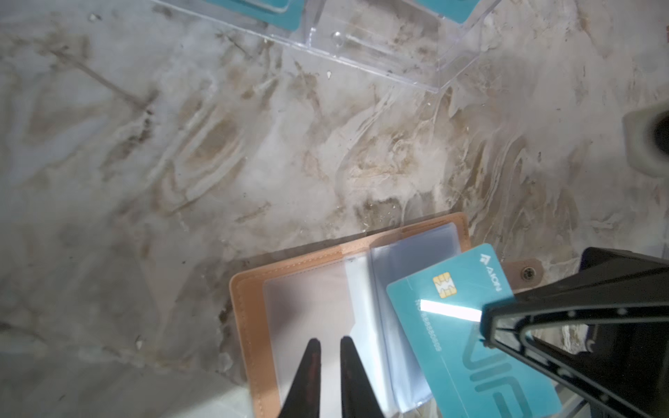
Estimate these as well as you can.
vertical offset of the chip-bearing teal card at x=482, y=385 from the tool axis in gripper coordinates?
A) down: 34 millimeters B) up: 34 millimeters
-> A
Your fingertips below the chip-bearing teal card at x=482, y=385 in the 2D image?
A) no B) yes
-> A
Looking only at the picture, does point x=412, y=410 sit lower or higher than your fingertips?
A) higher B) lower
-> B
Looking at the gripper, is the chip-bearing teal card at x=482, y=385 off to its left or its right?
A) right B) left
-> A
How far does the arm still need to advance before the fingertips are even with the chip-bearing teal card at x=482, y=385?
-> 8 millimeters
